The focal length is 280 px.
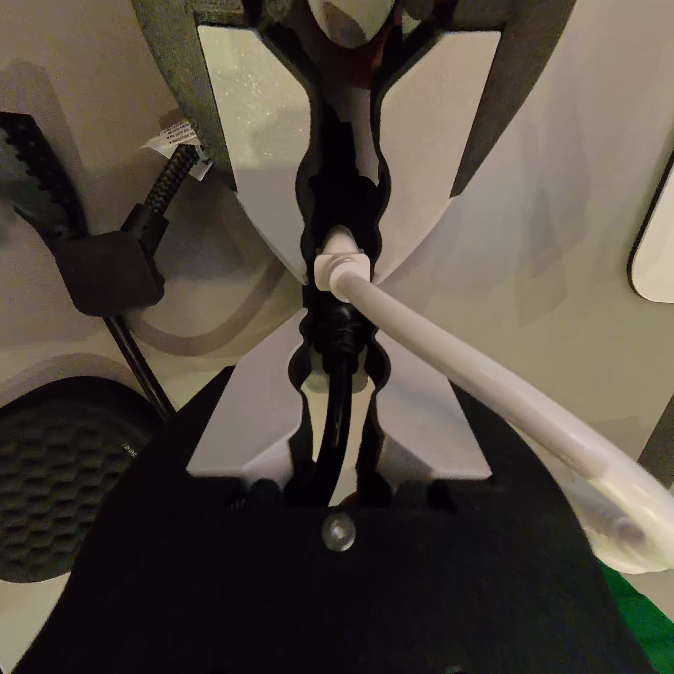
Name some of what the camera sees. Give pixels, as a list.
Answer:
- black cord [337, 419]

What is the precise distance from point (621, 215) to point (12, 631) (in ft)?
1.902

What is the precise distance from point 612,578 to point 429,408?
31.2 cm

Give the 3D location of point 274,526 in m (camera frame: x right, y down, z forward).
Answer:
(-0.011, 0.034, 0.050)

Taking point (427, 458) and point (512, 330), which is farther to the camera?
point (512, 330)

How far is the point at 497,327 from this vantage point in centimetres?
19.3

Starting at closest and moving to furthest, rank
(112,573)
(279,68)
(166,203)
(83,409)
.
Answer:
(112,573), (279,68), (166,203), (83,409)

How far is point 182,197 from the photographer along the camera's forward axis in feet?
0.502

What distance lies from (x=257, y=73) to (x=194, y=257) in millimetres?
113

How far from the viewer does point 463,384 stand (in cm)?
6.0

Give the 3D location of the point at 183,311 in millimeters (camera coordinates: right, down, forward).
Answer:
(-95, -16, 174)

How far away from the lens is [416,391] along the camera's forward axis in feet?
0.277

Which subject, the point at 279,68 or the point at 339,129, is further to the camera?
the point at 339,129

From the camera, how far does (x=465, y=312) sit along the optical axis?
0.188 meters

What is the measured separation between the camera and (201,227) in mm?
159

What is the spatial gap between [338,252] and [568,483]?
0.100 metres

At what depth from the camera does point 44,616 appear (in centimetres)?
25.0

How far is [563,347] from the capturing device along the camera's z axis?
0.202 m
